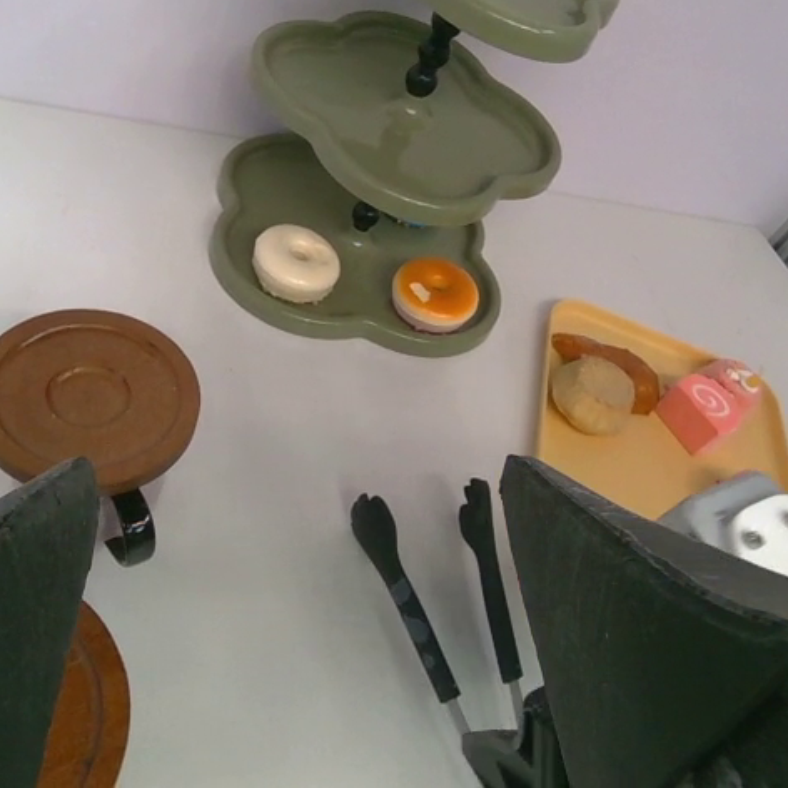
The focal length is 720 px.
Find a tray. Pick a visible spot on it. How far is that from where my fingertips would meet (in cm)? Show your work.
Where the fingertips would meet: pixel (299, 475), depth ≈ 14.9 cm
Tray: pixel (276, 187), depth ≈ 64.7 cm
Ahead = object depth - fingertip depth = 64.7 - 14.9 = 49.8 cm
Right of the fingertips ≈ -2.6 cm
Down from the fingertips ≈ -20.0 cm
Distance = sqrt(ahead^2 + right^2 + down^2) = sqrt(49.8^2 + (-2.6)^2 + (-20.0)^2) = 53.7 cm
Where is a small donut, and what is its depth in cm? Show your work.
Location: (296, 257)
Opposite edges: (253, 244), (334, 284)
Size in pixels = sqrt((334 - 253)^2 + (284 - 244)^2) = 90 px
Physical size ≈ 7.0 cm
Depth = focal length * physical size / size in pixels = 720 * 7.0 / 90 = 56.0 cm
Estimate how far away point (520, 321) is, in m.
0.64
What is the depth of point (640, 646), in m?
0.09
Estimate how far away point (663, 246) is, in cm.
78.3
